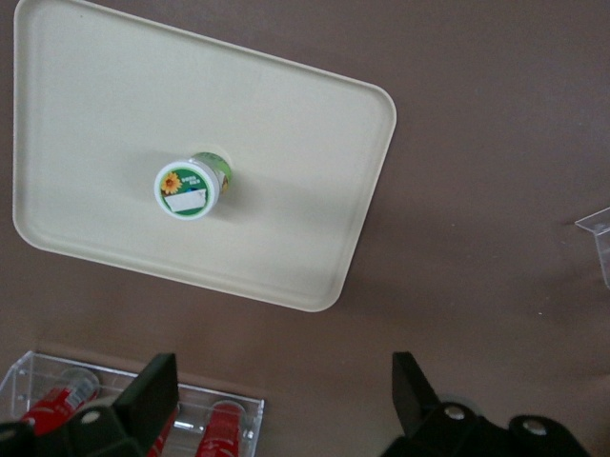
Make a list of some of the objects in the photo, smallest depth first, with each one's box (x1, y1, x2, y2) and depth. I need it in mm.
white plastic jar: [153, 152, 233, 220], 325 mm
beige tray: [13, 0, 396, 311], 379 mm
red bottle: [195, 401, 245, 457], 446 mm
red bottle: [21, 368, 100, 435], 452 mm
clear plastic container: [0, 351, 265, 457], 486 mm

